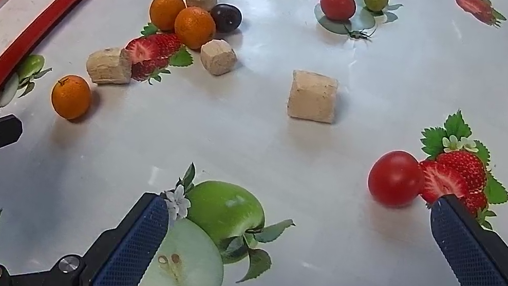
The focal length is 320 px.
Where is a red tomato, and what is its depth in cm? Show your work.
Pixel: (396, 178)
Edge pixels: (375, 199), (415, 159)
Apparent size = √((415 − 375)² + (199 − 159)²) = 57 px
Physical size ≈ 3.2 cm
Depth = focal length × physical size / apparent size = 320 × 3.2 / 57 = 18.0 cm
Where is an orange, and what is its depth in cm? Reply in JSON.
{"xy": [71, 92], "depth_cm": 19.2}
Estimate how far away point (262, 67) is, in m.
0.248
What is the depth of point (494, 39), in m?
0.295
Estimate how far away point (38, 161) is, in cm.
18.0
